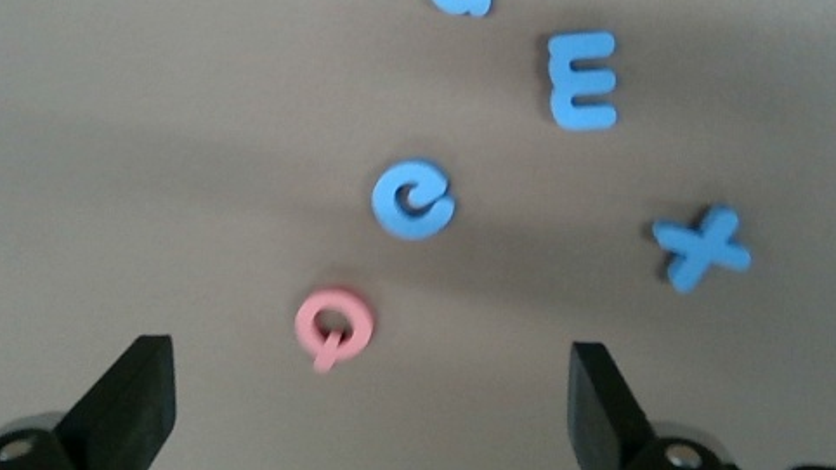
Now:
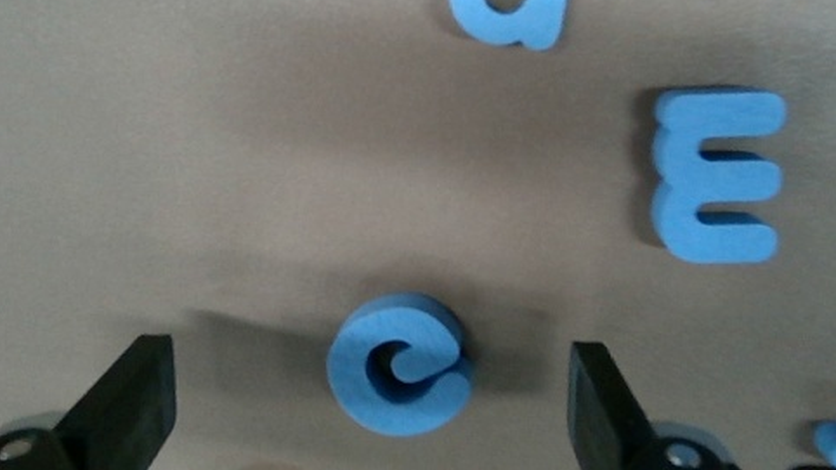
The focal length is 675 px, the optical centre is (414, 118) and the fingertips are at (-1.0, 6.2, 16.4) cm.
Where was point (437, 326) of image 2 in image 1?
[433, 173]
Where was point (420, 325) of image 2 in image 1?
[424, 173]
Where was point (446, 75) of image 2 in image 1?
[430, 32]
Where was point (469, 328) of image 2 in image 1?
[451, 174]
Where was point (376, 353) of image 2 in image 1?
[400, 190]
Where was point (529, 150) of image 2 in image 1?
[479, 71]
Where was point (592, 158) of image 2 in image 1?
[514, 75]
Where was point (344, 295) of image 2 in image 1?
[378, 160]
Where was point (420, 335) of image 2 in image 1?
[424, 178]
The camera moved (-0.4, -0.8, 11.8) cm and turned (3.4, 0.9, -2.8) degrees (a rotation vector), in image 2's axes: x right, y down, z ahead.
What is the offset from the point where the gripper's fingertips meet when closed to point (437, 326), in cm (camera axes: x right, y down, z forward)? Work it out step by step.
Same point in image 1: (433, 173)
Lens distortion: small
Corrected for the turn = (433, 173) rotated by (-3.4, -0.9, 2.8) degrees = (419, 214)
Disparity in y = 214 - 326 = -112 px
Pixels from centre = 214 - 118 = 96 px
Depth = (focal length · move down - pixels from centre · move ahead) / disparity = (675 · (-0.8) - 96 · 11.8) / (-112) = (-540 - 1132.8) / (-112) = -1672.8 / (-112) = 14.9 cm
Right of the camera = (x - centre x) · depth / focal length = (437 - 414) · 14.9 / 675 = 0.5 cm
Down from the camera = (y - centre y) · depth / focal length = (326 - 118) · 14.9 / 675 = 4.6 cm
Offset = (right, down, depth) - fingertips = (0.5, 4.6, 14.9) - (-1.0, 6.2, 16.4) = (1.5, -1.6, -1.5) cm
Between the fingers? maybe
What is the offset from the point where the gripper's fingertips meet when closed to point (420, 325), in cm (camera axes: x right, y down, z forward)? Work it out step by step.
Same point in image 1: (424, 173)
Lens distortion: small
Corrected for the turn = (424, 173) rotated by (-3.4, -0.9, 2.8) degrees = (410, 214)
Disparity in y = 214 - 325 = -111 px
Pixels from centre = 214 - 118 = 96 px
Depth = (focal length · move down - pixels from centre · move ahead) / disparity = (675 · (-0.8) - 96 · 11.8) / (-111) = (-540 - 1132.8) / (-111) = -1672.8 / (-111) = 15.1 cm
Right of the camera = (x - centre x) · depth / focal length = (420 - 414) · 15.1 / 675 = 0.1 cm
Down from the camera = (y - centre y) · depth / focal length = (325 - 118) · 15.1 / 675 = 4.6 cm
Offset = (right, down, depth) - fingertips = (0.1, 4.6, 15.1) - (-1.0, 6.2, 16.4) = (1.1, -1.6, -1.3) cm
Between the fingers? maybe
